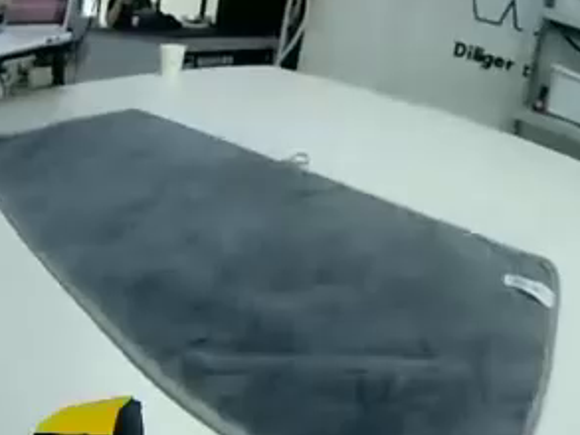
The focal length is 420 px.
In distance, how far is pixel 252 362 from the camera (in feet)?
0.786

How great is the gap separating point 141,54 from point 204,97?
6.547 ft

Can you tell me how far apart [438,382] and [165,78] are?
104.2cm

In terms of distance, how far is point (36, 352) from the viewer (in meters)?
0.223

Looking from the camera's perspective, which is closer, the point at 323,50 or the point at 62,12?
the point at 62,12

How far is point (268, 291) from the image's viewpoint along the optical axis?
0.994 feet

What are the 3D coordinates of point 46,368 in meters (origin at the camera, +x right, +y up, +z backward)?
(-0.153, -0.089, -0.214)

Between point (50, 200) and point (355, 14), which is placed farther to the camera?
point (355, 14)

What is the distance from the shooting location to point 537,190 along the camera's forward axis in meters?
0.609

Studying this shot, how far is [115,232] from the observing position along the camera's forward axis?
0.352 m

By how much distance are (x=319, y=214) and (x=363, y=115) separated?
539 mm

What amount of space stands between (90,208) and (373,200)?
30.6 cm

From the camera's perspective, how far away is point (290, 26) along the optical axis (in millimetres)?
2937

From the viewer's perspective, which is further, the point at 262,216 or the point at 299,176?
the point at 299,176

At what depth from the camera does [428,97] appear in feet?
8.997

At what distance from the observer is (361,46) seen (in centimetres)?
284.7

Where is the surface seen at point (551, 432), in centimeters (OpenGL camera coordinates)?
(15.3, -13.4, -19.5)
